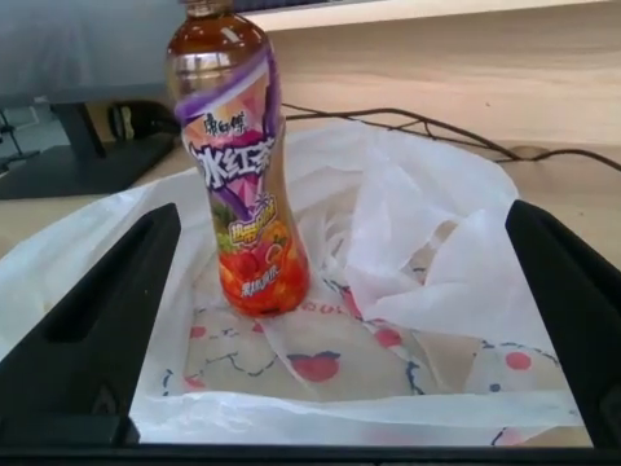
**Out of pixel (x=243, y=73) and pixel (x=95, y=176), which one is the farther away?
1: pixel (x=95, y=176)
2: pixel (x=243, y=73)**
1: pixel (x=95, y=176)

**Tell me how far into the scene pixel (x=581, y=381) sits, measured from the camera.
1: 1.9 inches
2: 3.3 inches**
2: 3.3 inches

**Depth to pixel (x=413, y=312), please.
1: 20.5 inches
2: 5.4 inches
3: 39.7 inches
4: 10.6 inches**
4: 10.6 inches

**What's the length of the vector from pixel (x=551, y=121) to pixel (x=273, y=334)?
1: 1.8 inches
2: 16.2 inches
3: 7.7 inches
4: 3.7 inches**
2: 16.2 inches

**From where this photo was taken, how far away is pixel (x=130, y=65)?
1: 45.8 inches
2: 20.1 inches
3: 30.3 inches**
2: 20.1 inches

**Estimate the camera's range to pixel (x=273, y=334).
1: 32.0 inches
2: 6.6 inches
3: 11.1 inches
4: 18.9 inches**
3: 11.1 inches

**What's the camera's distance to pixel (x=551, y=121)?
1: 71.6 inches
2: 9.7 inches
3: 18.9 inches
4: 36.8 inches**
3: 18.9 inches

